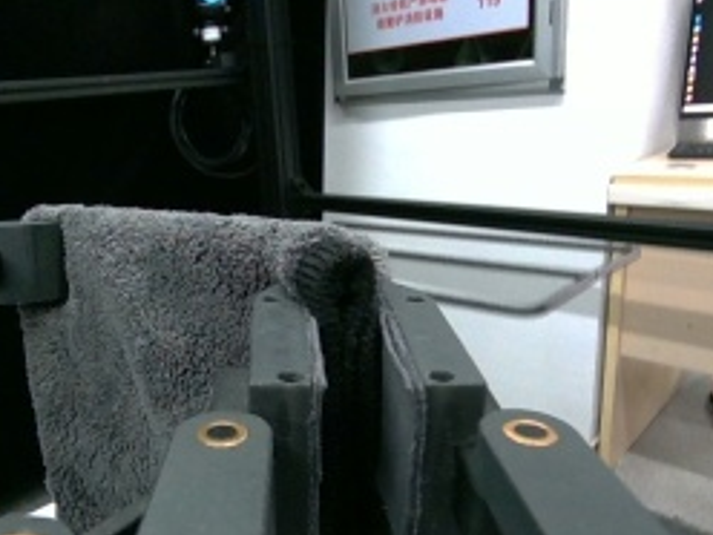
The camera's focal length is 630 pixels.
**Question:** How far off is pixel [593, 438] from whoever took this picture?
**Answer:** About 157.8 centimetres.

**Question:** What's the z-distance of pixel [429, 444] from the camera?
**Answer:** About 7.8 centimetres.

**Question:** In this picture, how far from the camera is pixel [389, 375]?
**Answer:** About 8.9 centimetres.

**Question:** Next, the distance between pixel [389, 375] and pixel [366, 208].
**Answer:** About 138.2 centimetres.

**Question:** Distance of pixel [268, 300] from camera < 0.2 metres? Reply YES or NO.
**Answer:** YES.

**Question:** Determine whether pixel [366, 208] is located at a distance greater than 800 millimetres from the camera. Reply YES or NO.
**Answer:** YES.

